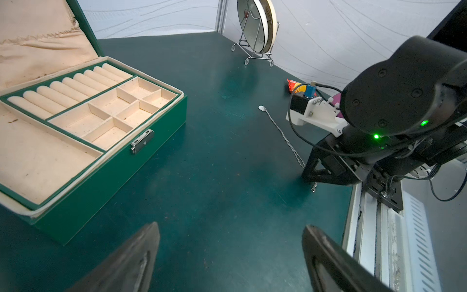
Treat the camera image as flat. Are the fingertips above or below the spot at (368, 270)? Above.
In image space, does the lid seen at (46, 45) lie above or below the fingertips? Above.
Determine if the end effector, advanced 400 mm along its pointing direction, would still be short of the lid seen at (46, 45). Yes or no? No.
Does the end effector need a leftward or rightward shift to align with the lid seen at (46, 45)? Left.
